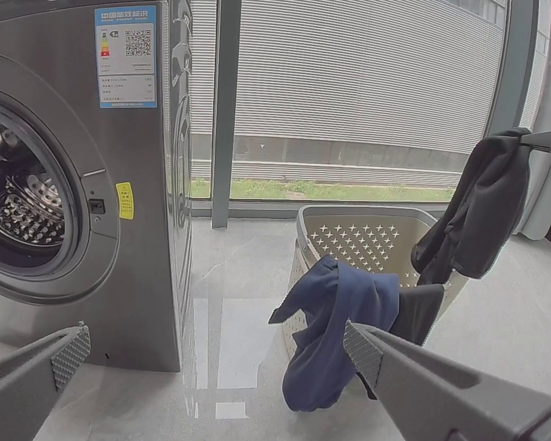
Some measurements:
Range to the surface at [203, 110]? 97.0 centimetres
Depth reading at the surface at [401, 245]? 75.6 centimetres
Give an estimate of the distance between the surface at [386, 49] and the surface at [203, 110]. 82.6 centimetres
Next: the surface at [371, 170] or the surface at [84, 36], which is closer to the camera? the surface at [84, 36]
